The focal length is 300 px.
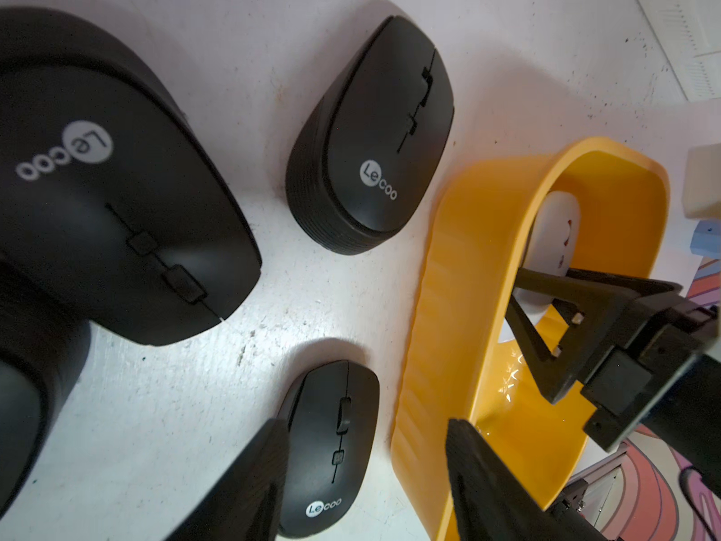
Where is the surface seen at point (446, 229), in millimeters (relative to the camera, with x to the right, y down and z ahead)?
(48, -21, 165)

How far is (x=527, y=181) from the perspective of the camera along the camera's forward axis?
0.133 metres

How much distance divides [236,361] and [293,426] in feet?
0.133

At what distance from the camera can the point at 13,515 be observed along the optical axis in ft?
0.392

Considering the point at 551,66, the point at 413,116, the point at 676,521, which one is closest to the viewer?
the point at 413,116

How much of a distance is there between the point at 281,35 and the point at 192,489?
0.654ft

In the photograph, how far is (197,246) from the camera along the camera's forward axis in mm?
102

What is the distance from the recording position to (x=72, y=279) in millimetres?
87

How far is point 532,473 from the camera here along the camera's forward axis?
0.260 metres

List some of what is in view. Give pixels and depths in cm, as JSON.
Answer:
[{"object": "black mouse", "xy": [328, 444], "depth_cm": 15.5}]

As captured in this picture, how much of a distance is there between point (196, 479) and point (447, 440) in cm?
13.2

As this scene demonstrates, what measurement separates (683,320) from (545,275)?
62 mm

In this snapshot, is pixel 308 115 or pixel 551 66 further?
pixel 551 66

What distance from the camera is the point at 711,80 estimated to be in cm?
26.9

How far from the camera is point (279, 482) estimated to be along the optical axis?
0.296ft

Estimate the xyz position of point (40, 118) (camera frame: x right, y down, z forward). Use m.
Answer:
(-0.076, -0.034, 0.072)

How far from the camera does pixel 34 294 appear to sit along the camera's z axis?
9.2cm

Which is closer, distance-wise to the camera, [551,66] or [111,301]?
[111,301]
